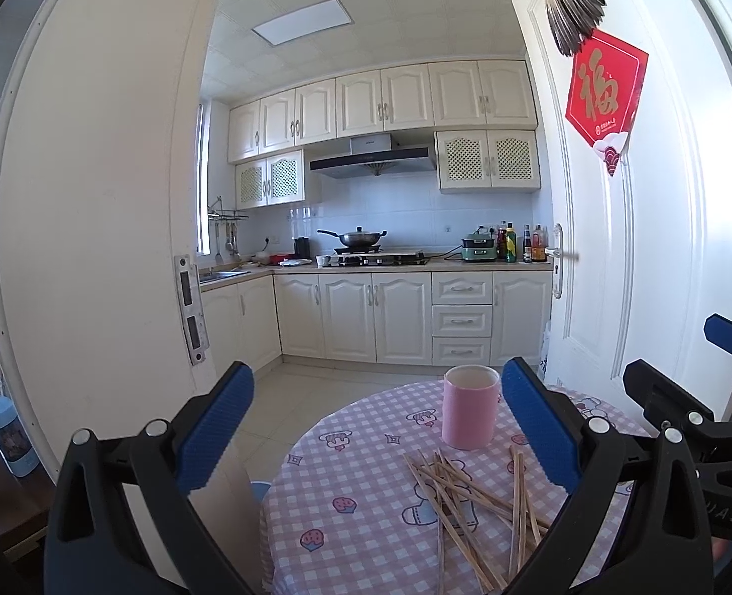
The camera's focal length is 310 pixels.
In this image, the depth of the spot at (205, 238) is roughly 231.4 centimetres.
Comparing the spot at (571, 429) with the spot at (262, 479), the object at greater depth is the spot at (262, 479).
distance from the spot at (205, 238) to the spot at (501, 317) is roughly 234.6 centimetres
